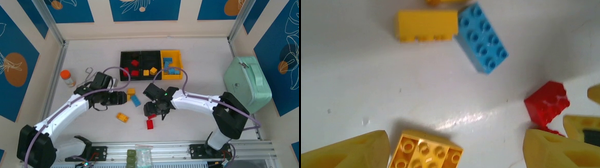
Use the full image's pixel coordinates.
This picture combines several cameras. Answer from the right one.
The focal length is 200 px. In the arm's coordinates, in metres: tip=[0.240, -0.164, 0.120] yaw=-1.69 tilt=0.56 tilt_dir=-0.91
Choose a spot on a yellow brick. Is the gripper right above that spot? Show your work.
Yellow brick: at (425, 155)
Spot straight below the gripper: (410, 96)
Offset right in the picture ≈ 0.008 m
Offset up in the picture ≈ -0.048 m
Picture right, in the arm's axes = (cos(yaw), sin(yaw)) = (cos(-1.69), sin(-1.69)) = (-0.119, -0.993)
Picture up, in the arm's axes = (-sin(yaw), cos(yaw)) = (0.993, -0.119)
Move = offset right × picture right + offset up × picture up = 0.008 × (-0.119, -0.993) + (-0.048) × (0.993, -0.119) = (-0.049, -0.002) m
New position = tip + move = (0.240, -0.164) + (-0.049, -0.002) = (0.191, -0.166) m
Distance to move = √((-0.049)² + (-0.002)²) = 0.049 m
Lined up (within 0.02 m)? 0.049 ≥ 0.02, so no
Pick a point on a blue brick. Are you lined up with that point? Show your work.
Blue brick: at (483, 44)
Spot straight below the gripper: (410, 96)
Offset right in the picture ≈ 0.066 m
Offset up in the picture ≈ 0.047 m
Picture right, in the arm's axes = (cos(yaw), sin(yaw)) = (cos(-1.69), sin(-1.69)) = (-0.119, -0.993)
Picture up, in the arm's axes = (-sin(yaw), cos(yaw)) = (0.993, -0.119)
Move = offset right × picture right + offset up × picture up = 0.066 × (-0.119, -0.993) + 0.047 × (0.993, -0.119) = (0.039, -0.071) m
New position = tip + move = (0.240, -0.164) + (0.039, -0.071) = (0.279, -0.235) m
Distance to move = √(0.039² + (-0.071)²) = 0.081 m
Lined up (within 0.02 m)? 0.081 ≥ 0.02, so no
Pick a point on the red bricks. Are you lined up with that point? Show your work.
Red bricks: at (546, 103)
Spot straight below the gripper: (410, 96)
Offset right in the picture ≈ 0.150 m
Offset up in the picture ≈ -0.019 m
Picture right, in the arm's axes = (cos(yaw), sin(yaw)) = (cos(-1.69), sin(-1.69)) = (-0.119, -0.993)
Picture up, in the arm's axes = (-sin(yaw), cos(yaw)) = (0.993, -0.119)
Move = offset right × picture right + offset up × picture up = 0.150 × (-0.119, -0.993) + (-0.019) × (0.993, -0.119) = (-0.037, -0.147) m
New position = tip + move = (0.240, -0.164) + (-0.037, -0.147) = (0.203, -0.311) m
Distance to move = √((-0.037)² + (-0.147)²) = 0.152 m
Lined up (within 0.02 m)? 0.152 ≥ 0.02, so no
